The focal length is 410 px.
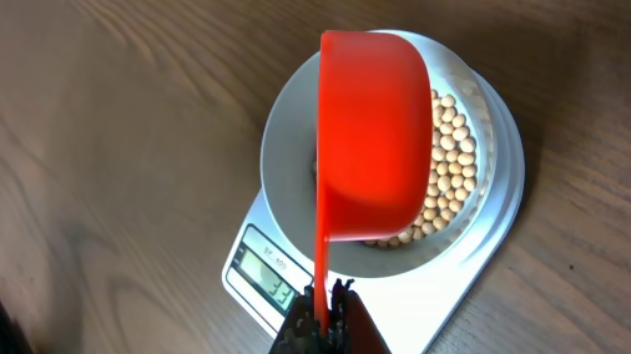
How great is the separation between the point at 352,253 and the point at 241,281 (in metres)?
0.13

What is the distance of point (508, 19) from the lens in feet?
0.80

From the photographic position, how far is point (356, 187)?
86 mm

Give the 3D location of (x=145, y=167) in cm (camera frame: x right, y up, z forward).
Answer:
(-16.8, 0.9, 40.0)

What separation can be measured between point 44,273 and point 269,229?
0.35 metres

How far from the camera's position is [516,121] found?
23.6 centimetres

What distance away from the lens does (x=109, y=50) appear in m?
0.45

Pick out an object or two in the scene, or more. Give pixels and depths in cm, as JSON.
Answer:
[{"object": "red scoop", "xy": [372, 137], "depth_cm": 8.8}, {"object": "bowl", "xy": [293, 133], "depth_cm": 23.2}]

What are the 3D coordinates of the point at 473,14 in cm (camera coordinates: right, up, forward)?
(10.0, 10.3, 25.5)

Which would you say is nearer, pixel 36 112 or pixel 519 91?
pixel 519 91

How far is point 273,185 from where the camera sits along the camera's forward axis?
22.2 cm

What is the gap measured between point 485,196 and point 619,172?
0.341 feet

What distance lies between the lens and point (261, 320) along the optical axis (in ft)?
0.97

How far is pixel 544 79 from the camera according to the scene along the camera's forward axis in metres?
0.23

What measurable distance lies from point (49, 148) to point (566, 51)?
1.779 ft

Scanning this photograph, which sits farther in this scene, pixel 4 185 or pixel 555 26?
pixel 4 185

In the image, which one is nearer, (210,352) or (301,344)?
(301,344)

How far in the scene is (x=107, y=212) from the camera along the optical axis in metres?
0.42
